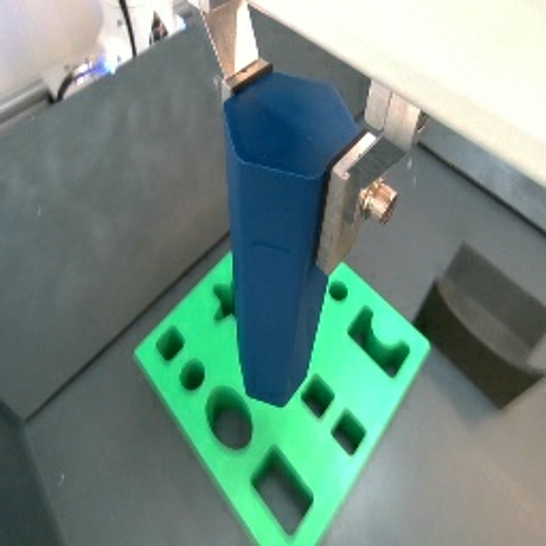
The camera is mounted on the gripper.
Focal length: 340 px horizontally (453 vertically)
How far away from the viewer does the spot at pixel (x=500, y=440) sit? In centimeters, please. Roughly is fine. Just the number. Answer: 36
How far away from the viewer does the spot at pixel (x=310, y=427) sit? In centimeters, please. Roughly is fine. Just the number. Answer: 32
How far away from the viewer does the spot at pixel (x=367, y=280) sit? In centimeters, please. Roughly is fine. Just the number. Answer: 46
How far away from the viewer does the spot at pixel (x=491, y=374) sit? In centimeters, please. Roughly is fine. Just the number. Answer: 36
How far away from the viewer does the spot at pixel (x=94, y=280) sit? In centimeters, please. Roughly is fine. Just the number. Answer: 40
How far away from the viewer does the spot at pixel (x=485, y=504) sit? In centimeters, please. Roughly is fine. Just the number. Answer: 34
